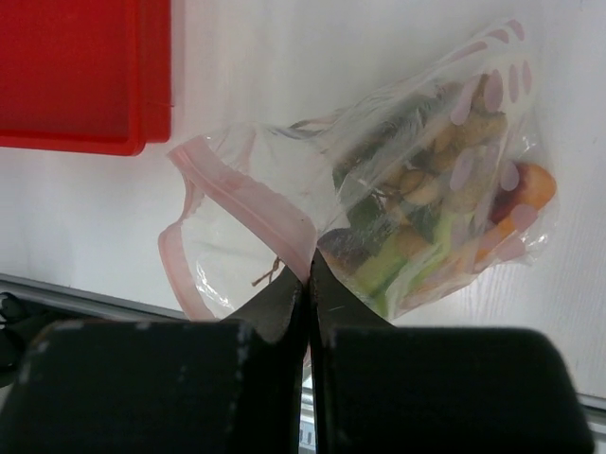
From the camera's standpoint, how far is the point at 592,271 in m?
0.37

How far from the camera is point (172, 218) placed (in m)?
0.49

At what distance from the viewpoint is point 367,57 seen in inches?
15.83

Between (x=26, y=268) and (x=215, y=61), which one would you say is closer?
(x=215, y=61)

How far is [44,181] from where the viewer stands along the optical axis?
538 mm

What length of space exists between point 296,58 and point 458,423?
439 millimetres

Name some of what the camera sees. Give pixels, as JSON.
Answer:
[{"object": "pink zipper", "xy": [241, 194]}, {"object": "bag", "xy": [417, 218]}]

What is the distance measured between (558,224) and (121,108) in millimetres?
537

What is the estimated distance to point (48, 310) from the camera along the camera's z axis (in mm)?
561

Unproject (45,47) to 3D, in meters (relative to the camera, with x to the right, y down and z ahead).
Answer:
(-0.348, -0.229, 0.495)

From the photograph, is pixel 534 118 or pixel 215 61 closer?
pixel 534 118

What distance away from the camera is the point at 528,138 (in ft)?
1.20

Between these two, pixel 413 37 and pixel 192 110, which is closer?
pixel 413 37

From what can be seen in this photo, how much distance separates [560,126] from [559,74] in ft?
0.17

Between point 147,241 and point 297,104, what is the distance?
28.3cm

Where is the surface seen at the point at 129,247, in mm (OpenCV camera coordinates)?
(-248, 44, 520)

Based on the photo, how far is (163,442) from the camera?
36mm

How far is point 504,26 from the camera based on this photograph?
35.9 cm
